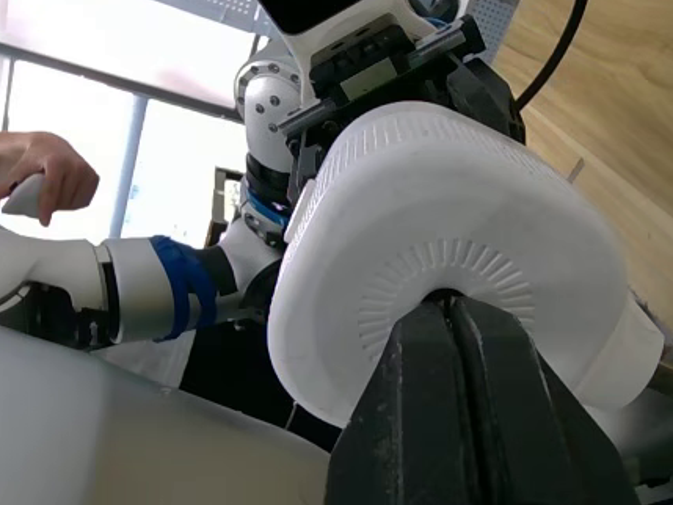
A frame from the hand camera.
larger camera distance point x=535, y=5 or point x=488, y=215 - point x=535, y=5
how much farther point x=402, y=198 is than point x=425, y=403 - 3.0 centimeters
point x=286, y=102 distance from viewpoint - 33.2 centimeters
